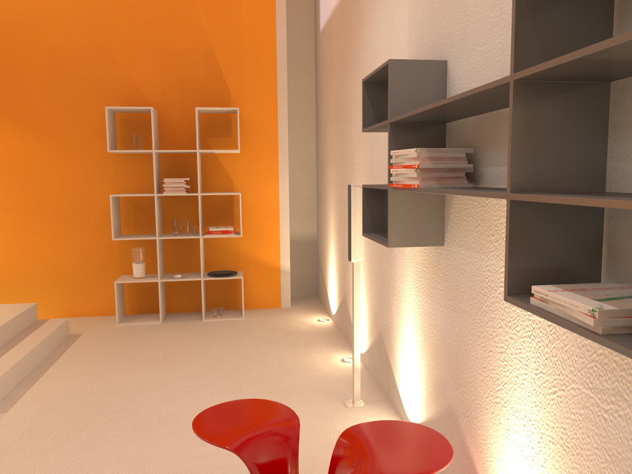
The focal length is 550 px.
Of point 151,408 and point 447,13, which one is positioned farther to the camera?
point 151,408

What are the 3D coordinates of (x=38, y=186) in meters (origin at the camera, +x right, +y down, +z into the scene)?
(-2.65, -0.49, 5.24)

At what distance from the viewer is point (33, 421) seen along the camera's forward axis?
122 inches

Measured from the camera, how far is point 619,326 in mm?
1010

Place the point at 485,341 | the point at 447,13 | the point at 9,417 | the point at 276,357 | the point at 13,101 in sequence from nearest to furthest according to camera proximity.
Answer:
the point at 485,341 → the point at 447,13 → the point at 9,417 → the point at 276,357 → the point at 13,101

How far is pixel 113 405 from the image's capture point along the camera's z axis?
3304mm

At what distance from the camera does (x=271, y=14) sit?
538 centimetres

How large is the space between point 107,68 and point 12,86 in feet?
2.87

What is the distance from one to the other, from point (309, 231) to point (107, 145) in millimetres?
2328

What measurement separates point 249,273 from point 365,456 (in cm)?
393

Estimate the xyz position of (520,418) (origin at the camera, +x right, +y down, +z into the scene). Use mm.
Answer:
(666, 592, 1782)

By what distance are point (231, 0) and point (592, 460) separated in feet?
16.7

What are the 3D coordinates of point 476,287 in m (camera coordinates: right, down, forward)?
(0.61, 0.19, 2.09)

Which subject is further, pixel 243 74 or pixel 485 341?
pixel 243 74

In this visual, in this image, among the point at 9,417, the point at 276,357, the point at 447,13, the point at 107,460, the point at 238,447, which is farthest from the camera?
the point at 276,357

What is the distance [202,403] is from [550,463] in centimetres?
222

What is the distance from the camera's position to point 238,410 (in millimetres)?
2163

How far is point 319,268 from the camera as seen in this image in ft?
19.6

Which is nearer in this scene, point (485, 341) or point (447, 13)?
point (485, 341)

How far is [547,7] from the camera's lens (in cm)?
127

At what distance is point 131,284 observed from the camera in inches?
215

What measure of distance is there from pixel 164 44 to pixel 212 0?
2.08 feet

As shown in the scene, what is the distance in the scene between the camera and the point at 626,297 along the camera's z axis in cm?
110
